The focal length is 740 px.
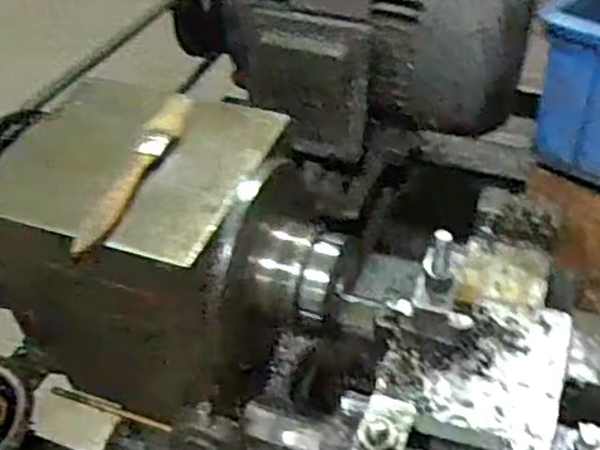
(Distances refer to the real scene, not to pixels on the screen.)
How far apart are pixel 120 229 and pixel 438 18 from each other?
404 mm

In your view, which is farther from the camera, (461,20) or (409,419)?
(461,20)

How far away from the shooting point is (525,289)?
0.576m

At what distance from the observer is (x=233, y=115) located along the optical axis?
528 mm

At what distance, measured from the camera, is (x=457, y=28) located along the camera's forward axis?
27.54 inches

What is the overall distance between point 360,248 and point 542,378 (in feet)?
1.301

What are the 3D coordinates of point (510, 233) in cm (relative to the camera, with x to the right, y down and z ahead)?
(17.7, 0.7, 61.5)

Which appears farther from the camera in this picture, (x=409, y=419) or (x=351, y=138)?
(x=351, y=138)

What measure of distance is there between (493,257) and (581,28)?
192mm

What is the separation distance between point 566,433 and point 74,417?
0.437 meters

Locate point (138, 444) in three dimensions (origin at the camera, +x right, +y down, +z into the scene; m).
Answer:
(-0.142, 0.194, 0.659)

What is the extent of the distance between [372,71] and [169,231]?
0.335 m

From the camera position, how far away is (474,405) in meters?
0.463

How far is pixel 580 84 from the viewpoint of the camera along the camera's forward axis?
59.3 cm

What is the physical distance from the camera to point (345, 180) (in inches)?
29.97

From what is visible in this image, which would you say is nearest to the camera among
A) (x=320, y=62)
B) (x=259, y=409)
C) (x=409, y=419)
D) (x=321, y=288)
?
(x=409, y=419)

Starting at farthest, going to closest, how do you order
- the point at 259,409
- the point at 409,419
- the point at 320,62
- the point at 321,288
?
the point at 320,62 > the point at 259,409 > the point at 321,288 > the point at 409,419

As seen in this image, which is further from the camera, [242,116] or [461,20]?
[461,20]

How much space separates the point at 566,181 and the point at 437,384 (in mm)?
274

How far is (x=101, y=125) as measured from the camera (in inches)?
22.04

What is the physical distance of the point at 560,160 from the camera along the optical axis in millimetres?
643

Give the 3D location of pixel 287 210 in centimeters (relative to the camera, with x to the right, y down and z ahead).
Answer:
(-1.2, -1.4, 71.5)

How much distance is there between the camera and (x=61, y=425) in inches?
26.86
